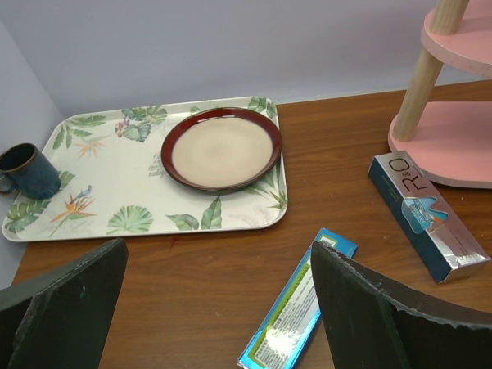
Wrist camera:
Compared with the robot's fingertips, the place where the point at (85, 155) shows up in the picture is higher.
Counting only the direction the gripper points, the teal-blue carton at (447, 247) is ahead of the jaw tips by 12 centimetres.
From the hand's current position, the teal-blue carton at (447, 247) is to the right.
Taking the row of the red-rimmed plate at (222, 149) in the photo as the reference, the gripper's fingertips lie below it.
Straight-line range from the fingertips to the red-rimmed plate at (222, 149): 41 centimetres.
